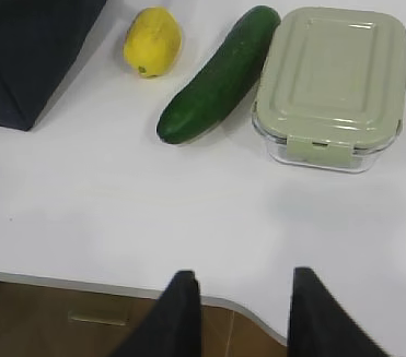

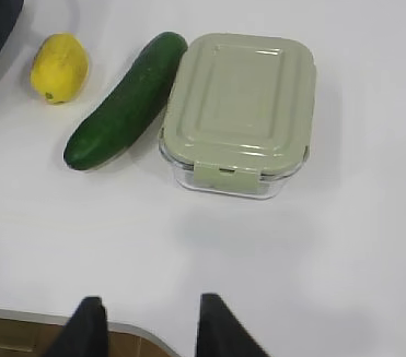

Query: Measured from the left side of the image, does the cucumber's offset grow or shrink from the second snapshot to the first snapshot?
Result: grow
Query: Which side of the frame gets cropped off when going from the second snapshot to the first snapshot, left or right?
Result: right
